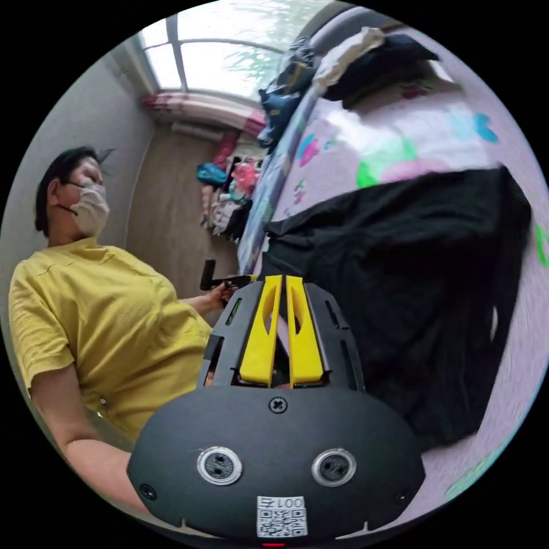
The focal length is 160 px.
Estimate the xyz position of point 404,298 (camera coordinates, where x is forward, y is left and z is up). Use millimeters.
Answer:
(147, -144, -20)

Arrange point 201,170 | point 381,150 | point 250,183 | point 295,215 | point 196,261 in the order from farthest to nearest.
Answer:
point 196,261
point 201,170
point 250,183
point 295,215
point 381,150

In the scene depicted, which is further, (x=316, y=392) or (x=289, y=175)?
(x=289, y=175)

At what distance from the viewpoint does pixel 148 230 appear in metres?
2.185

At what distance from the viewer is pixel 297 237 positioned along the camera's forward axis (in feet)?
1.352

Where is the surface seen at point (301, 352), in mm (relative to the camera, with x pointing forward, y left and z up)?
(68, -12, -32)

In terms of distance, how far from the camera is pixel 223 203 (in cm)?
167.0

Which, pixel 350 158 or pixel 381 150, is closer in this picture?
pixel 381 150

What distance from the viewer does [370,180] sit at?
233 mm

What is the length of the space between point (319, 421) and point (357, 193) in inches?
11.99

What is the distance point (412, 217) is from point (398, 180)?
3.57 inches

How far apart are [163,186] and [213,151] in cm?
101.3

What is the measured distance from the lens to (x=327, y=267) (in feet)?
0.872

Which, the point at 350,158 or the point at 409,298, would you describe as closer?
the point at 409,298

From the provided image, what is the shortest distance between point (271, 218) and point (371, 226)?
24.54 inches

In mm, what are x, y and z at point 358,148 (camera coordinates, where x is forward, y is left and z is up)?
(263, -188, 296)

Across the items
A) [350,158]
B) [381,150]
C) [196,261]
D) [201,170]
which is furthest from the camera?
[196,261]

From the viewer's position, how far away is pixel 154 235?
2.249m

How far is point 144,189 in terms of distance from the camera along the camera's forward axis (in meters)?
1.937

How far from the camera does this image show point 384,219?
7.12 inches

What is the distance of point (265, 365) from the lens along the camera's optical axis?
0.207 ft

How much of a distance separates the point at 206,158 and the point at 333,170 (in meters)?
2.778

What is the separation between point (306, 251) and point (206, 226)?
7.993 feet
